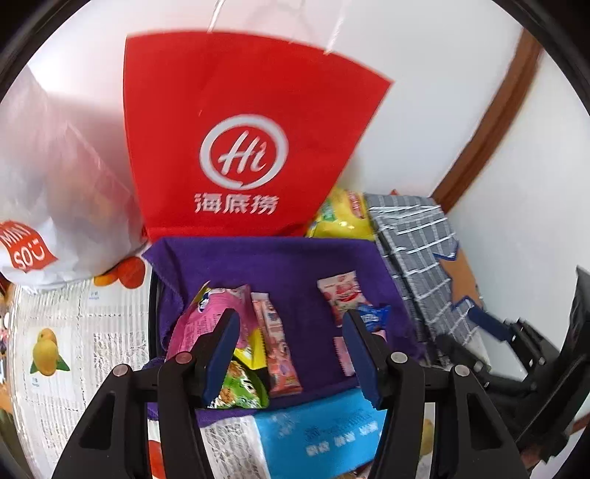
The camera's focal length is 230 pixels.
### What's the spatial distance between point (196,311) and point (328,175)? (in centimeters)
20.2 cm

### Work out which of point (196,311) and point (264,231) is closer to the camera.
point (196,311)

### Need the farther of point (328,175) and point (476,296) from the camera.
point (476,296)

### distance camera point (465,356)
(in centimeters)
12.1 cm

